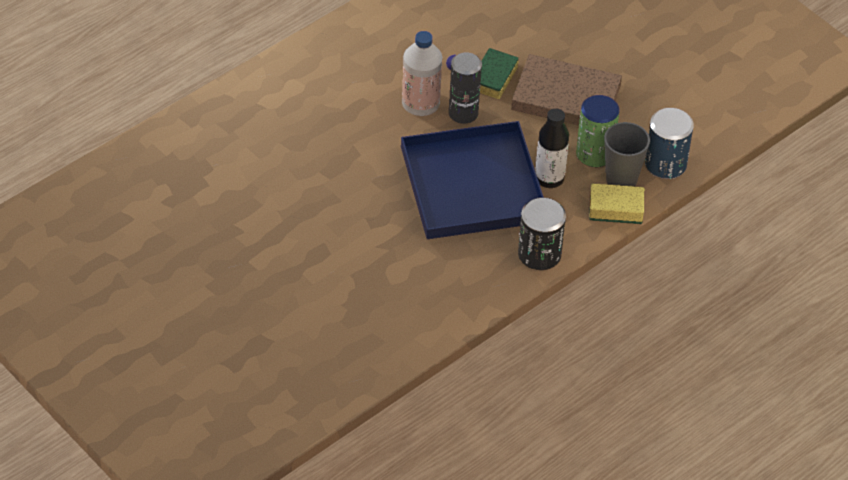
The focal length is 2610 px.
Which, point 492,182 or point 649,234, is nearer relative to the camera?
point 492,182

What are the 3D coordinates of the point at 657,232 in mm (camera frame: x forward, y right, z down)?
(5400, 483, -16)

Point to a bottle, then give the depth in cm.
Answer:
[552, 150], 444.6 cm

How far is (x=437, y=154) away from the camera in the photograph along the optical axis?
4.559 meters

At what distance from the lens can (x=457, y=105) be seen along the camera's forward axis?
180.11 inches

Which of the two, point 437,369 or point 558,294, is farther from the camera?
point 558,294

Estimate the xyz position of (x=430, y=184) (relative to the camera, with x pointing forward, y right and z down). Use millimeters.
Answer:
(4513, 11, -96)

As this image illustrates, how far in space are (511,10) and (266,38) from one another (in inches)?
41.55

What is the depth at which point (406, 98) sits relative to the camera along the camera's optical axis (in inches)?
181.32

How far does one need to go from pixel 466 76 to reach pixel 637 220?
0.387 meters

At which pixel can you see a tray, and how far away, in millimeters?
(470, 178), 4525 millimeters

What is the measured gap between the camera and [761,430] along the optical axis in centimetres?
508.0

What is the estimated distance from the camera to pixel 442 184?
4.514 meters

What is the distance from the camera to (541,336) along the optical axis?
5.213m

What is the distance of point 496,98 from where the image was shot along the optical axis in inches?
183.13

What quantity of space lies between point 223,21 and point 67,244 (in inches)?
56.90

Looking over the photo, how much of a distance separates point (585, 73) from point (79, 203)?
93.0cm

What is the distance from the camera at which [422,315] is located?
4.330m
